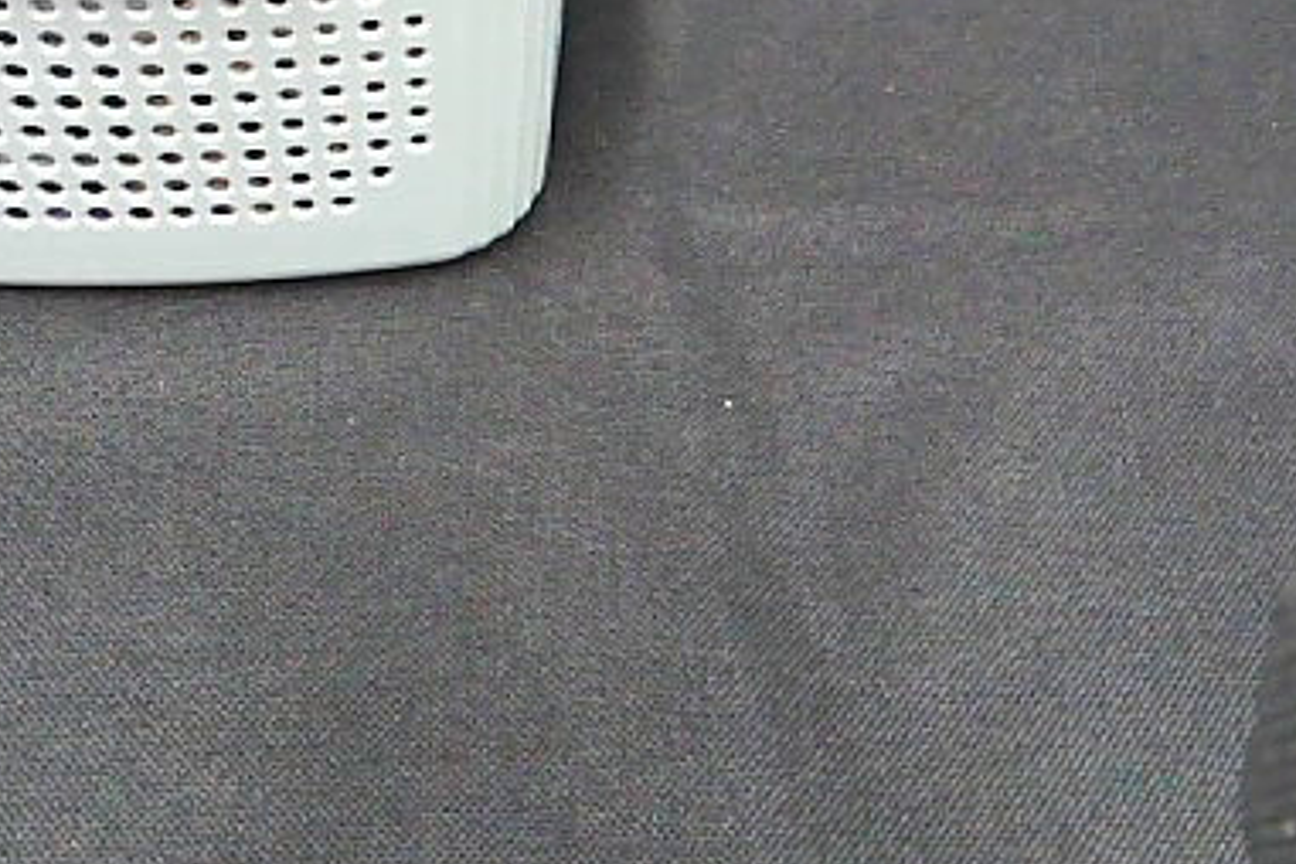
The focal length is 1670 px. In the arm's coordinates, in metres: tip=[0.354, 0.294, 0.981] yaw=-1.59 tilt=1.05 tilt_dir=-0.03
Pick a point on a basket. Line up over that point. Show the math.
Basket: at (93, 107)
Going straight down, the gripper lands: below the picture
Offset right in the picture: about -0.103 m
Offset up in the picture: about 0.212 m
Picture right, in the arm's axes = (cos(yaw), sin(yaw)) = (cos(-1.59), sin(-1.59)) = (-0.019, -1.000)
Picture up, in the arm's axes = (-sin(yaw), cos(yaw)) = (1.000, -0.019)
Move = offset right * picture right + offset up * picture up = -0.103 * (-0.019, -1.000) + 0.212 * (1.000, -0.019) = (0.214, 0.099) m
Target = tip + move = (0.354, 0.294) + (0.214, 0.099) = (0.568, 0.393) m
Length of the move = sqrt(0.214^2 + 0.099^2) = 0.236 m
Lined up already (within 0.02 m)? 0.236 >= 0.02, so no
